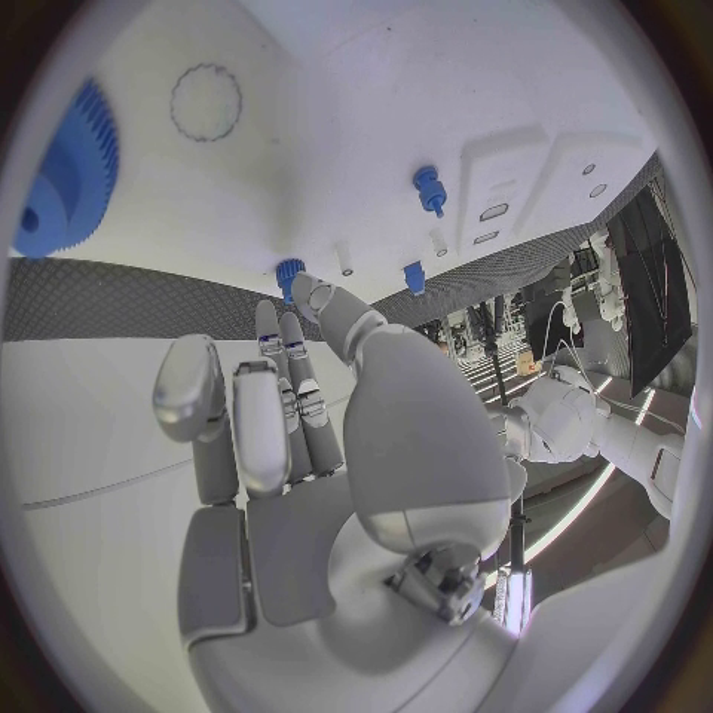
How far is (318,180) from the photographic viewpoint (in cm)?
8.3

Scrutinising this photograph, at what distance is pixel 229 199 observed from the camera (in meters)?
0.07

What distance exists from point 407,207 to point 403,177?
2.5cm

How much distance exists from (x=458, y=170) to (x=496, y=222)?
74mm

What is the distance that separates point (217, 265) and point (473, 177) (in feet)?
0.55

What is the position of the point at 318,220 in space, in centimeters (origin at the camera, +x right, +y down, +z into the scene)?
(-1.8, -6.6, 10.9)

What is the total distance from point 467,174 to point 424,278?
0.11 metres

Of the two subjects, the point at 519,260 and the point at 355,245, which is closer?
the point at 355,245

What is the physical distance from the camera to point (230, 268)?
0.404 ft

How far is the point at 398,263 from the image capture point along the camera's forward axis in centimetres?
19.3

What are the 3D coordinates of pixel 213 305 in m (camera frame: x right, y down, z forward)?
(-0.130, -0.040, 0.164)

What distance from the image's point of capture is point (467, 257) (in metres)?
0.20

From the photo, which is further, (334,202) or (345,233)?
(345,233)

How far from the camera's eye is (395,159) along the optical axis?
0.263 feet

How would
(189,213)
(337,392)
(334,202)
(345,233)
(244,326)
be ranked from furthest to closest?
1. (337,392)
2. (244,326)
3. (345,233)
4. (334,202)
5. (189,213)

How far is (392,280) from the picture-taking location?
0.749 feet

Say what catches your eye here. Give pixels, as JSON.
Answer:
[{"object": "blue toothed wheel", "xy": [67, 170]}]

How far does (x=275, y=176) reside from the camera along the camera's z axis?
0.07m
